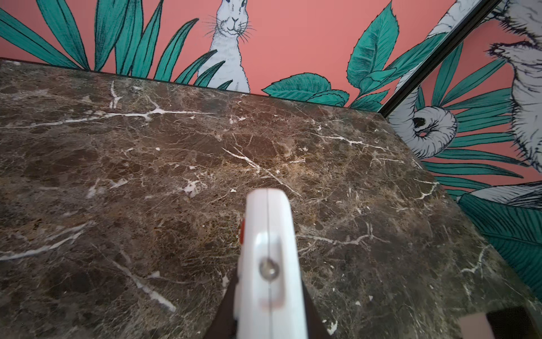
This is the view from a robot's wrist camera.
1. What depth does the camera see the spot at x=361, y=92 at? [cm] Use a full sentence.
The image puts the spot at x=361, y=92 at a depth of 67.7 cm.
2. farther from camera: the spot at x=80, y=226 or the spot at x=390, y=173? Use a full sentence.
In this photo, of the spot at x=80, y=226 and the spot at x=390, y=173, the more distant one is the spot at x=390, y=173.
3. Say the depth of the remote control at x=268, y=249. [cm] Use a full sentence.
Looking through the camera, the remote control at x=268, y=249 is about 6.7 cm away.
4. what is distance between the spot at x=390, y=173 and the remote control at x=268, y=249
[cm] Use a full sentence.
The real-world distance between the spot at x=390, y=173 and the remote control at x=268, y=249 is approximately 56.2 cm.
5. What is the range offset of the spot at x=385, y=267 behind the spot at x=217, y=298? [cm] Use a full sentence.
The depth offset of the spot at x=385, y=267 relative to the spot at x=217, y=298 is 11.0 cm.
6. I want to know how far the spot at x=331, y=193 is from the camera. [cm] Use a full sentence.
Seen from the camera, the spot at x=331, y=193 lies at a depth of 39.0 cm.
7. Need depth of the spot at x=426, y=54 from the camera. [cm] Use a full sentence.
Seen from the camera, the spot at x=426, y=54 lies at a depth of 62.9 cm.
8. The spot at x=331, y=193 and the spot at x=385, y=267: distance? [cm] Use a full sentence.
From the spot at x=331, y=193 to the spot at x=385, y=267 it is 14.7 cm.
